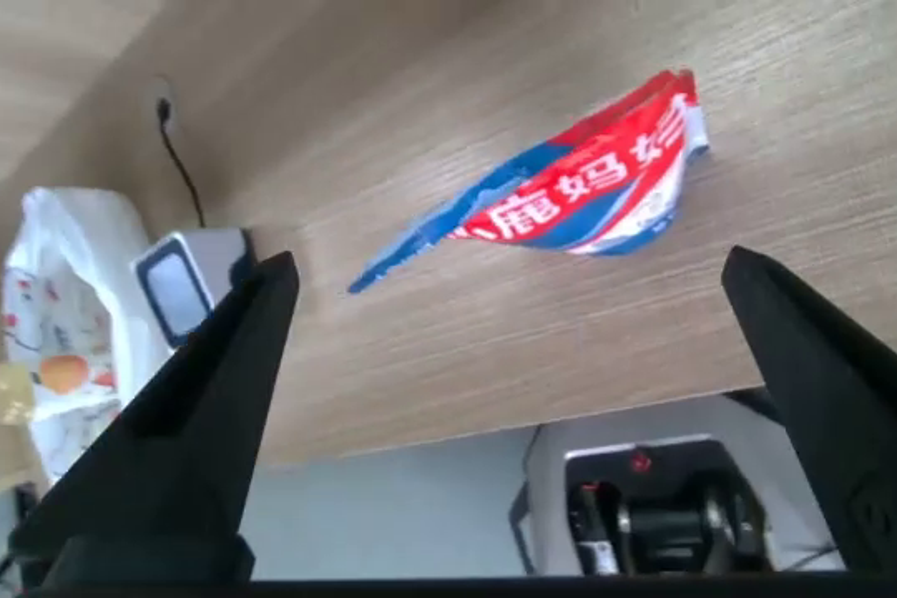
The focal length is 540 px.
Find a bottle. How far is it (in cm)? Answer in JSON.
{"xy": [19, 396], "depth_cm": 51.3}
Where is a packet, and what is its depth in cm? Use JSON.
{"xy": [583, 181], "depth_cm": 23.2}
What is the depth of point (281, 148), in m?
0.469
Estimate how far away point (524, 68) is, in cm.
34.9
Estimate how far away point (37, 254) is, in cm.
56.8
